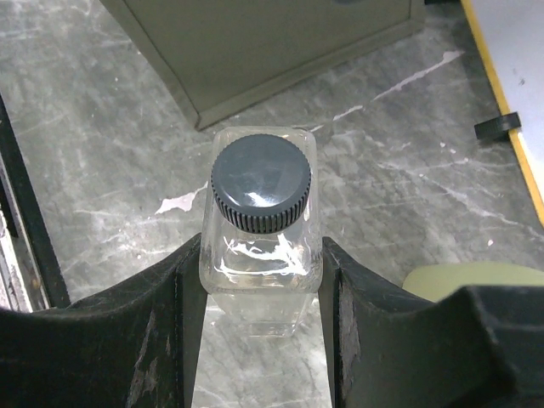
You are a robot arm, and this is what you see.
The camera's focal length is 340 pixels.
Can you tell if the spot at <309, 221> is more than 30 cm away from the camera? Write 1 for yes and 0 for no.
0
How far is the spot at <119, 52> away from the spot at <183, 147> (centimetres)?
13.4
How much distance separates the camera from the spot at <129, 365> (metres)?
0.064
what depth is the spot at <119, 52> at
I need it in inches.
13.7
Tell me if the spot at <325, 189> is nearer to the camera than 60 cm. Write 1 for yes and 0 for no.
1
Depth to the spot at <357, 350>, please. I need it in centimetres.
8.4
